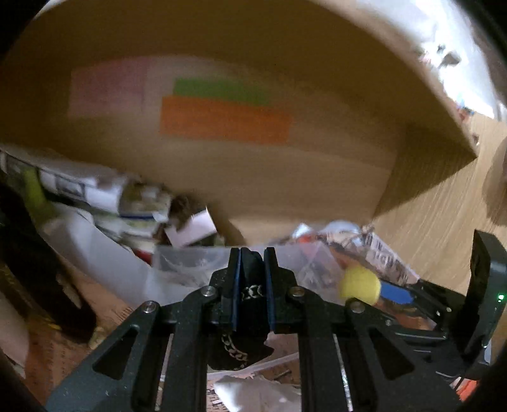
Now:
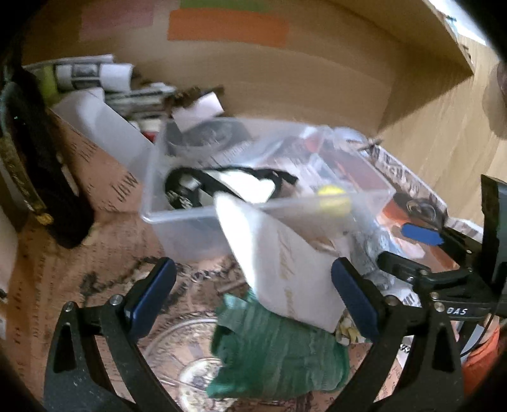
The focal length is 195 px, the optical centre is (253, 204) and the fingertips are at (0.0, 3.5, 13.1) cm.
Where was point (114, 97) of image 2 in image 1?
[104, 220]
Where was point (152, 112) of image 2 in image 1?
[144, 239]
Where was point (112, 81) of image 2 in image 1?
[100, 206]
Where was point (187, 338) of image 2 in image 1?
out of view
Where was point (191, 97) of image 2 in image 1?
[185, 211]
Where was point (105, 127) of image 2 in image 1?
[99, 254]
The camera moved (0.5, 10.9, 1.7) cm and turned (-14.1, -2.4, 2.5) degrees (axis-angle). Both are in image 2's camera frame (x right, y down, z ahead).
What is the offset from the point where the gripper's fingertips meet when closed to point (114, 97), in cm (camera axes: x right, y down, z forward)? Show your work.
In image 1: (104, 220)
Lens distortion: too large to triangulate
Depth: about 16.1 cm
Right of the camera: about -16.5 cm
Down from the camera: about -12.7 cm
Offset = (right, down, depth) - fingertips = (-16.5, -12.7, 16.1) - (0.0, 3.5, 13.1) = (-16.5, -16.2, 3.0) cm
Between the fingers? no
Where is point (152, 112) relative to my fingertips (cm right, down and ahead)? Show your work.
In image 1: (144, 239)
Lens distortion: too large to triangulate
Depth: about 19.9 cm
Right of the camera: about -12.5 cm
Down from the camera: about -11.5 cm
Offset = (right, down, depth) - fingertips = (-12.5, -11.5, 19.9) - (0.0, 3.5, 13.1) = (-12.5, -15.0, 6.8) cm
Between the fingers? no
